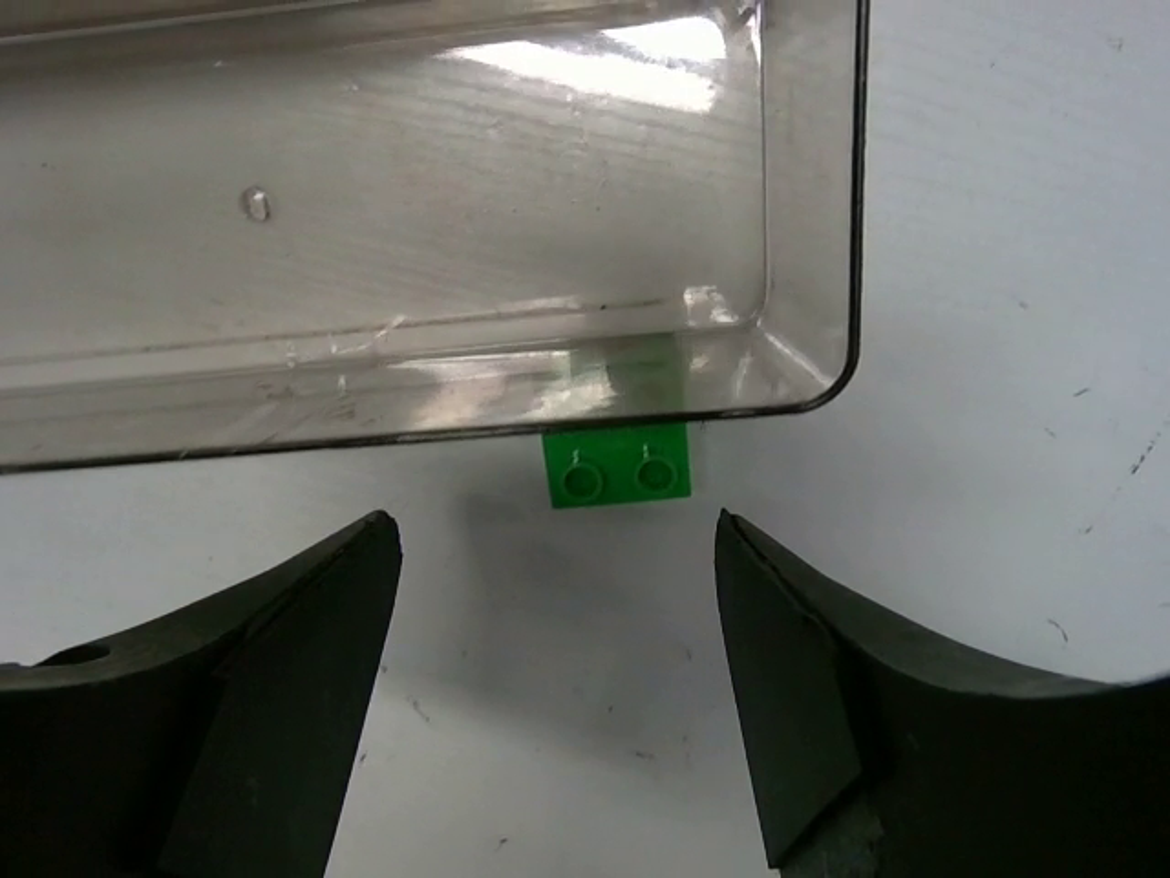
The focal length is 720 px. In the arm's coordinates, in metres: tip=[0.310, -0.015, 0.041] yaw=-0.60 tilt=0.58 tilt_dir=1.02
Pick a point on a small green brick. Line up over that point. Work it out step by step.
Small green brick: pixel (615, 465)
Where the gripper would land: (558, 509)
Error right in the picture: about 0.012 m
Error up in the picture: about 0.011 m
Picture right, in the arm's axes = (cos(yaw), sin(yaw)) = (cos(-0.60), sin(-0.60)) = (0.825, -0.565)
Picture up, in the arm's axes = (-sin(yaw), cos(yaw)) = (0.565, 0.825)
Move = error right * picture right + error up * picture up = 0.012 * (0.825, -0.565) + 0.011 * (0.565, 0.825) = (0.016, 0.002) m
Target = tip + move = (0.310, -0.015) + (0.016, 0.002) = (0.326, -0.013) m
Distance to move = sqrt(0.016^2 + 0.002^2) = 0.016 m
Already lined up (within 0.02 m)? 0.016 < 0.02, so yes
